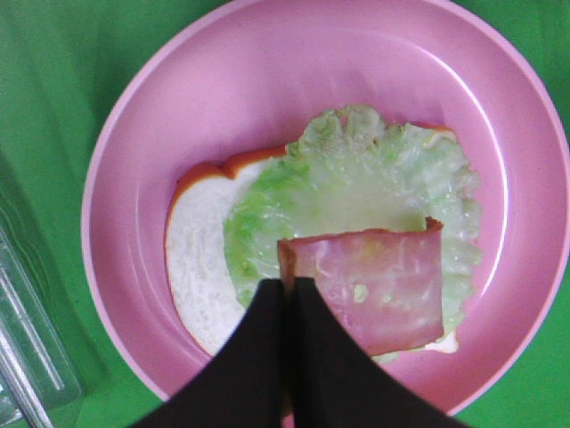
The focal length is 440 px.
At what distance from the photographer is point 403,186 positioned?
0.189 metres

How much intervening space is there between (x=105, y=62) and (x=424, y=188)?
0.148 meters

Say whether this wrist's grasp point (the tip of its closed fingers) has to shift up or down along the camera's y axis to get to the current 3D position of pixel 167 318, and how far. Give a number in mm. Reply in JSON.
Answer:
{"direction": "down", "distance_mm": 26}

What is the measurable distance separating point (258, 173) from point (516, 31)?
13.9 centimetres

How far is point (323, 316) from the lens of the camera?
95 millimetres

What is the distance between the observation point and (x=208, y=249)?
19.0cm

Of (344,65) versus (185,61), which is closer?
(185,61)

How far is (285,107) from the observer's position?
196 mm

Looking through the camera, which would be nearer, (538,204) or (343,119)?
(343,119)

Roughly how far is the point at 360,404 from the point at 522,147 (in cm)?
17.4

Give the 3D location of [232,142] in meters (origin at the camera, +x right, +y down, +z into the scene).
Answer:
(-0.023, -0.024, 0.198)

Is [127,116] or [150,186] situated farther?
[150,186]

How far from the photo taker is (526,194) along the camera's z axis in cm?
20.7

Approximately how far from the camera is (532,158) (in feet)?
0.653

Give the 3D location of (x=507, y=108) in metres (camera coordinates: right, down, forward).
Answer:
(0.098, -0.038, 0.193)

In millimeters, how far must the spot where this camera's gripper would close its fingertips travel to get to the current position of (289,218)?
68

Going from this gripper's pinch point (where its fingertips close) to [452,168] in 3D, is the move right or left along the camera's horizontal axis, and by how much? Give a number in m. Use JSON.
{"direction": "right", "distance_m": 0.073}

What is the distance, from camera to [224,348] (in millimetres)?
83

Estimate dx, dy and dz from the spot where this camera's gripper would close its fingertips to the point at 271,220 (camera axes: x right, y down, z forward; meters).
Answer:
(-0.005, -0.021, 0.064)

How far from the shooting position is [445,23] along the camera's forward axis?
0.176 m

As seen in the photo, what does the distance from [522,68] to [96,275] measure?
19.2cm

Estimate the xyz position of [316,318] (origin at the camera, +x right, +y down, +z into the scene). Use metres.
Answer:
(0.007, 0.026, 0.093)

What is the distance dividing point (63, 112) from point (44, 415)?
12.4cm

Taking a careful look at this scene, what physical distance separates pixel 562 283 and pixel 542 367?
0.164 ft

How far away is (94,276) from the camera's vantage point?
18.0 centimetres
